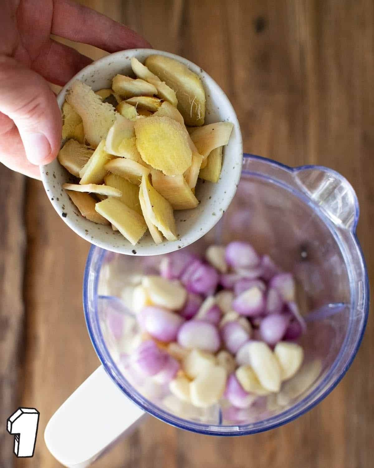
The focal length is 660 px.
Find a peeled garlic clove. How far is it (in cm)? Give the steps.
Pixel: (265, 365)
Edges: (254, 341), (276, 391)
Apparent span = sqrt((276 - 254)**2 + (391 - 341)**2) = 55 px
Physical span ~ 3.1 cm
Depth = focal length * physical span / apparent span = 660 * 3.1 / 55 = 37.2 cm
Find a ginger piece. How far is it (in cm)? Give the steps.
Pixel: (181, 86)
Edges: (155, 55), (203, 123)
Apparent span = sqrt((203 - 155)**2 + (123 - 55)**2) = 83 px
Physical span ~ 3.8 cm
Depth = focal length * physical span / apparent span = 660 * 3.8 / 83 = 30.2 cm
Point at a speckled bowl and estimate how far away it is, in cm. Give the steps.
Pixel: (204, 192)
Edges: (126, 253), (187, 60)
Apparent span = sqrt((187 - 126)**2 + (253 - 60)**2) = 202 px
Physical span ~ 9.1 cm
Depth = focal length * physical span / apparent span = 660 * 9.1 / 202 = 29.7 cm
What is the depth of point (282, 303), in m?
0.394
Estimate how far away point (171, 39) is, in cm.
41.1
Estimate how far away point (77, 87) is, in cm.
29.1
